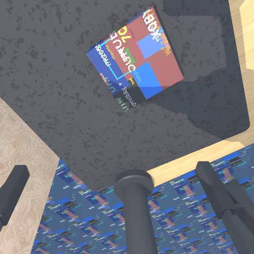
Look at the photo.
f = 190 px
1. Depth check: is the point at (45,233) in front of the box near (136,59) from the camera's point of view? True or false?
false
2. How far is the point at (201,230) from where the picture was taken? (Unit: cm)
about 208 cm
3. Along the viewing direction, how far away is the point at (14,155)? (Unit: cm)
about 63 cm
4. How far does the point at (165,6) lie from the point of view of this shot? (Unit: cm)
about 25 cm
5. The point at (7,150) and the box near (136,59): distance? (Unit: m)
about 0.57 m
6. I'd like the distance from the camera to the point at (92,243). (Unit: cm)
about 206 cm
